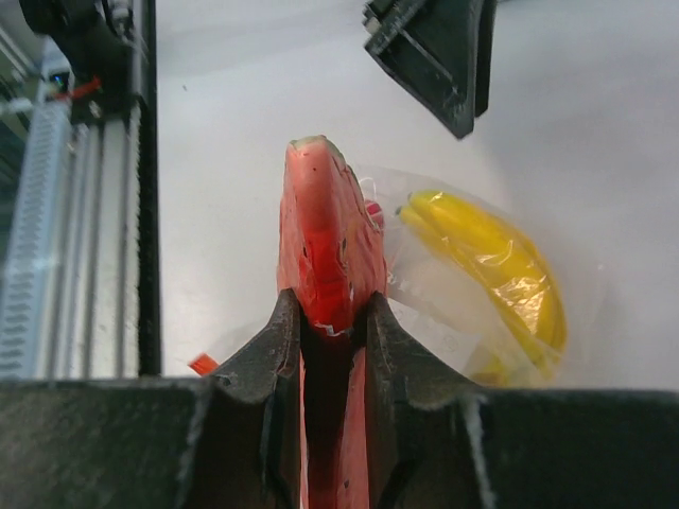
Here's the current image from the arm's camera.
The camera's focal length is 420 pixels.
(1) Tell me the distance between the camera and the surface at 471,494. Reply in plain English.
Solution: It's about 1.2 in away.
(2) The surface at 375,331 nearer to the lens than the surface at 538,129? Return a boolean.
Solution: True
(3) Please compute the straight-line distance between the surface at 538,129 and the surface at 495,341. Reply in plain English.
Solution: Around 10.7 in, point to point.
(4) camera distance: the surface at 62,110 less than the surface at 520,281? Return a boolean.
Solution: False
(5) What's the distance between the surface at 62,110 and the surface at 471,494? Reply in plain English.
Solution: Around 24.4 in.
